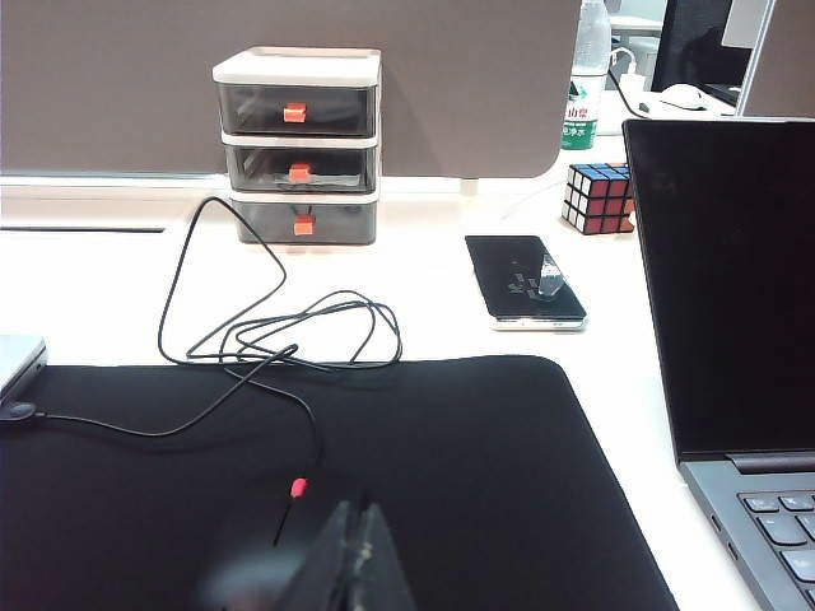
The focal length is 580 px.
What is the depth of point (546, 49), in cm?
60.2
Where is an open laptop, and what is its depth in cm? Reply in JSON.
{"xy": [725, 281], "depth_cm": 32.1}
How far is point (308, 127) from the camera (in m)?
0.482
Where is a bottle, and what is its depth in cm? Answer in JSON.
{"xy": [583, 75], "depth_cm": 73.2}
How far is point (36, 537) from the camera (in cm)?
25.8
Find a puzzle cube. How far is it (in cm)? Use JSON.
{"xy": [600, 199], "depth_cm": 57.3}
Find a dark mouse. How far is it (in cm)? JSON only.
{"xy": [260, 547], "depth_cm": 25.5}
